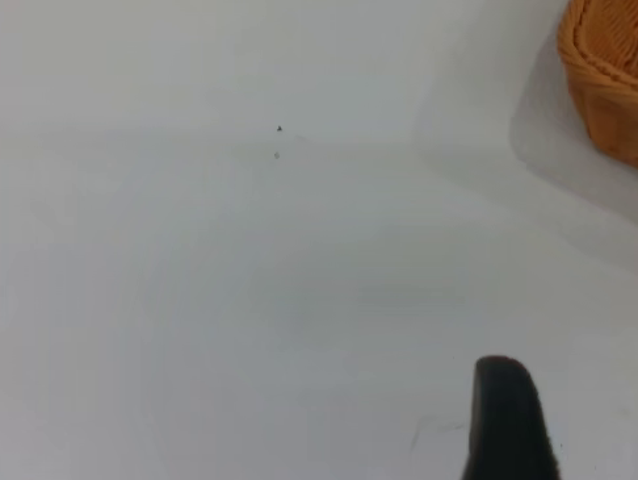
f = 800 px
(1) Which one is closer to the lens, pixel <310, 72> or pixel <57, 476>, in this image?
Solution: pixel <57, 476>
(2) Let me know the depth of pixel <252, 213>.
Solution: 19.2 inches
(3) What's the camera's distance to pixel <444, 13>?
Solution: 21.8 inches
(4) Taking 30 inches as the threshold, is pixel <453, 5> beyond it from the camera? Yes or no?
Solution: no
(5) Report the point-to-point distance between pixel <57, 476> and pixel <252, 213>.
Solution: 7.0 inches
